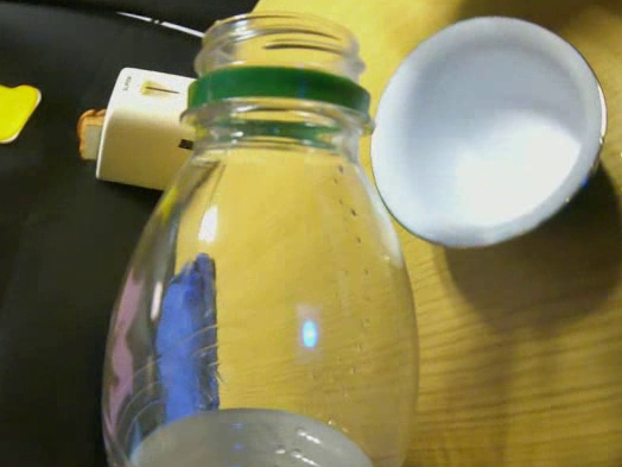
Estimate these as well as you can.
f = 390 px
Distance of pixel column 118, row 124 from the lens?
39.5cm

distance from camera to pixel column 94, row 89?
48.6cm

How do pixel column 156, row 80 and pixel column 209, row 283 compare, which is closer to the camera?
pixel column 209, row 283

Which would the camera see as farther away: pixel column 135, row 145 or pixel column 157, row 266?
pixel column 135, row 145

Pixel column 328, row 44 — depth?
8.1cm

